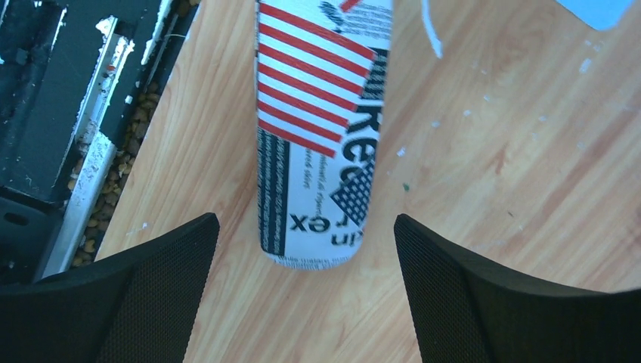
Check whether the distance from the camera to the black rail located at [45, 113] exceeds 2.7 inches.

Yes.

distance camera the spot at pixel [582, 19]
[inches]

7.4

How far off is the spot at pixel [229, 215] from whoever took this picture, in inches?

8.0

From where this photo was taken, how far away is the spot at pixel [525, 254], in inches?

10.0

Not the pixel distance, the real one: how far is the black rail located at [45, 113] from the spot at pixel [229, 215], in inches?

4.3

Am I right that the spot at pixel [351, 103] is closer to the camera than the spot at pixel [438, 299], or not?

No.

